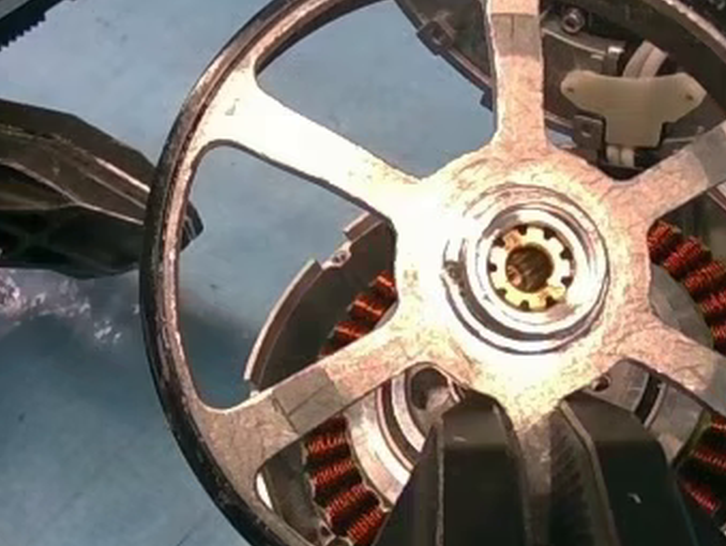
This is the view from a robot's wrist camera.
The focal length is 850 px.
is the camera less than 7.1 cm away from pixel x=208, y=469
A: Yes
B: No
B

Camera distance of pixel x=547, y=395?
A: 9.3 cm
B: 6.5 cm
A

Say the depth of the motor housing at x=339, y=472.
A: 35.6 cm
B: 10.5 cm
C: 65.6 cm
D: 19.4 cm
B

